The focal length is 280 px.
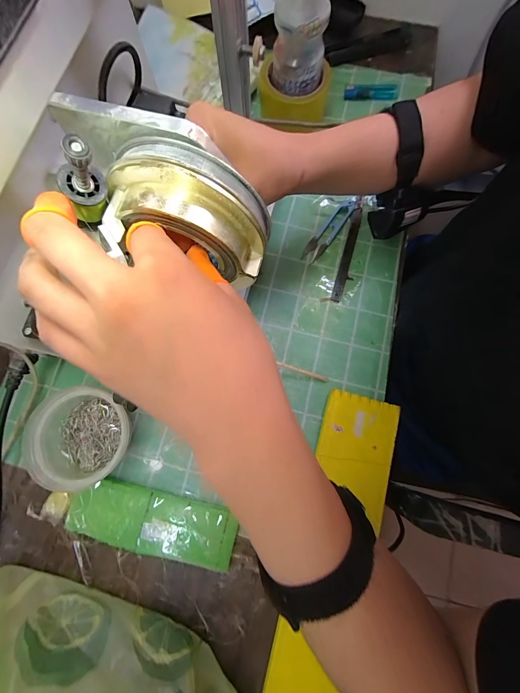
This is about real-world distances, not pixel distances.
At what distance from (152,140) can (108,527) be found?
35.6cm

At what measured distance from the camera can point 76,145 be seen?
0.487ft

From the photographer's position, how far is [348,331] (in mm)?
356

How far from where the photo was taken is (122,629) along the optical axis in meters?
0.27

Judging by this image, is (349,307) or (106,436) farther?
(349,307)

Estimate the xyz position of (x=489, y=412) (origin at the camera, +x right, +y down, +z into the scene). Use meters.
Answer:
(0.262, 0.075, 0.323)

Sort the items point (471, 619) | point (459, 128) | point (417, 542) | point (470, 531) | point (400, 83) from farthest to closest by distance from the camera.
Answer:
point (417, 542)
point (400, 83)
point (470, 531)
point (459, 128)
point (471, 619)

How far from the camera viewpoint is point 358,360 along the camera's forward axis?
1.137ft

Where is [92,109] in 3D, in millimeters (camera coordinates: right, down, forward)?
(-101, -143, 170)

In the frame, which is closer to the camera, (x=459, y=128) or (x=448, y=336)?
(x=459, y=128)

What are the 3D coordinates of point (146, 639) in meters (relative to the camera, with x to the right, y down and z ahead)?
(-0.104, 0.270, 0.260)

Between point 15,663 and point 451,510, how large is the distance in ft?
1.48

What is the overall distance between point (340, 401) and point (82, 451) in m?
0.29

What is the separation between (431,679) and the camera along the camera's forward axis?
0.617 feet

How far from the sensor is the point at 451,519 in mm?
345

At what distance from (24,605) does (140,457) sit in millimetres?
151

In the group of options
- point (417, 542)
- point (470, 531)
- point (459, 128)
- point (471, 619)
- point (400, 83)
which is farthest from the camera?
point (417, 542)

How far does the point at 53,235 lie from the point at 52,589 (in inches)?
13.72

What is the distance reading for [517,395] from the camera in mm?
320

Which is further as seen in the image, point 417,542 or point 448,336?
point 417,542

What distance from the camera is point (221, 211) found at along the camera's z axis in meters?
0.18

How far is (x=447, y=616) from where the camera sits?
0.662 ft

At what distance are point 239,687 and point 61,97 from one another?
1.665 ft
